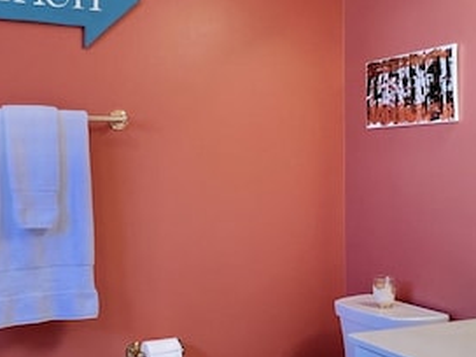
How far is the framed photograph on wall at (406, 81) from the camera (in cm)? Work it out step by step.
Opposite edges: (365, 86), (458, 86)
Physical size ≈ 31.0 cm
Size in the image = 458 - 365 = 93 px
Focal length ≈ 700 px
Distance from the camera = focal length * physical size / size in the image = 700 * 31.0 / 93 = 233.3 cm
